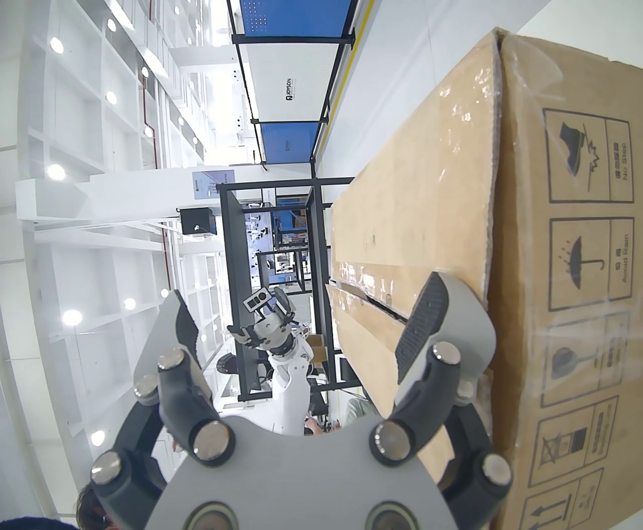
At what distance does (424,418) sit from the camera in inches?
2.45

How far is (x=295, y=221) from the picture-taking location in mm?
3441

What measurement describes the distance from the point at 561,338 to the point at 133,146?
5.356m

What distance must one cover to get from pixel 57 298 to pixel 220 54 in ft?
15.416

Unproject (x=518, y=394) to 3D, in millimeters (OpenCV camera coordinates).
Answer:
(73, 46, 85)

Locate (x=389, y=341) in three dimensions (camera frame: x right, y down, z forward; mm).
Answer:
(53, 56, 179)

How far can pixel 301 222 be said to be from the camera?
3448 millimetres

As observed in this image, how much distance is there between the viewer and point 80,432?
264.7 cm

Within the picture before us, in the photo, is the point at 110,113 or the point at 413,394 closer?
the point at 413,394

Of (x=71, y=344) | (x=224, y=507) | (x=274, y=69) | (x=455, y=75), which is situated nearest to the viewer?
(x=224, y=507)

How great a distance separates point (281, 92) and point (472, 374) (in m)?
2.917

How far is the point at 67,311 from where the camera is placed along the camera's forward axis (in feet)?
9.069

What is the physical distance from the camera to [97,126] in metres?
3.122

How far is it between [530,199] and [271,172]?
12.516ft

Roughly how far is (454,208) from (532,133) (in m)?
0.034

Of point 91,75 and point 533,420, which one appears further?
point 91,75

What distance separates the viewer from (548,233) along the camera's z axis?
0.078 m

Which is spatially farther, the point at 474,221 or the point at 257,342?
the point at 257,342

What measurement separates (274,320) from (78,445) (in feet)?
12.980

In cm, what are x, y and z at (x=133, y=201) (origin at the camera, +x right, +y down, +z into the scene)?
(-267.4, -95.0, 340.3)

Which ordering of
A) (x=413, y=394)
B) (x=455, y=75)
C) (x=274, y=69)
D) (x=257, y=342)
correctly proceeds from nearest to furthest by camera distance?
(x=413, y=394), (x=455, y=75), (x=257, y=342), (x=274, y=69)

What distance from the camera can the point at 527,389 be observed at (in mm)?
83

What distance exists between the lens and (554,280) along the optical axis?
7.9 cm
